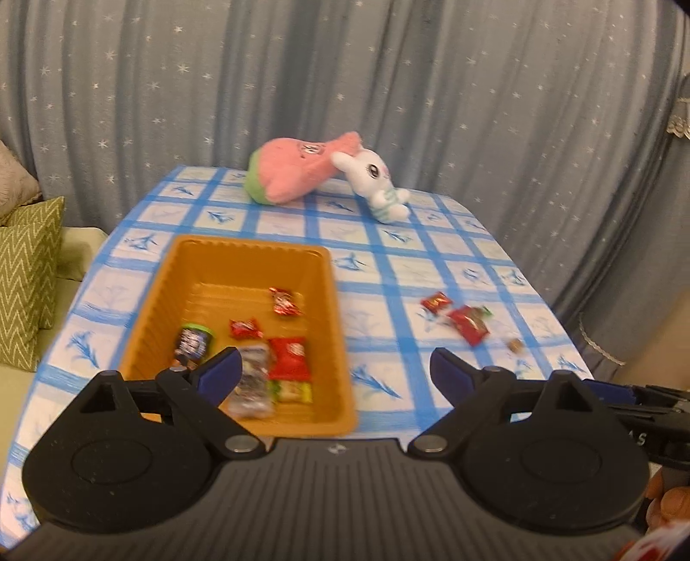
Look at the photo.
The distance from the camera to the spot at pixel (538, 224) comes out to 1086mm.
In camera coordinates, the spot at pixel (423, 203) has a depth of 819mm.
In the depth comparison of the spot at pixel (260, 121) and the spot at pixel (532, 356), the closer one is the spot at pixel (532, 356).
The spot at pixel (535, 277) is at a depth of 1191mm.
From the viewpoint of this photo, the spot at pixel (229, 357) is 122mm away.
